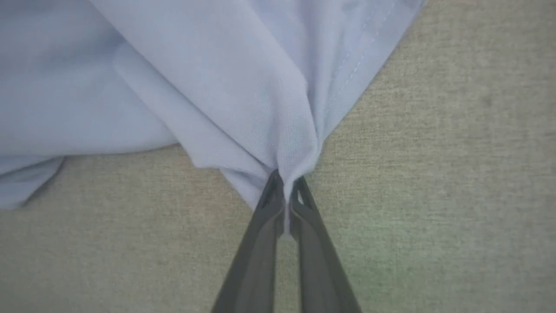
Prompt: Need to know the nearer one: the spot at (114, 242) or the spot at (241, 66).
Response: Going with the spot at (241, 66).

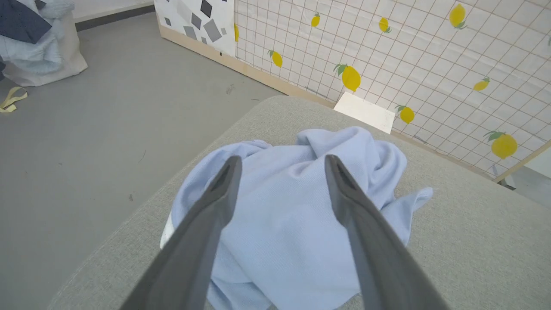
Prompt: Need to know the nearer one: the spot at (321, 180) or the spot at (452, 37).
Response: Going with the spot at (321, 180).

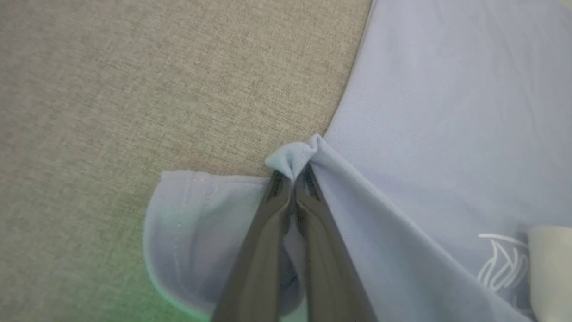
Prompt: Need to know the nearer one: the spot at (167, 280) or the spot at (412, 80).
Response: Going with the spot at (167, 280).

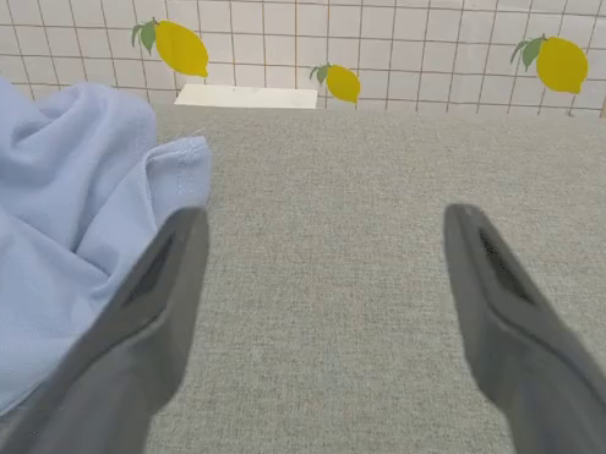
Prompt: Need to know the nearer one: the spot at (375, 81) or the spot at (300, 249).
Response: Going with the spot at (300, 249).

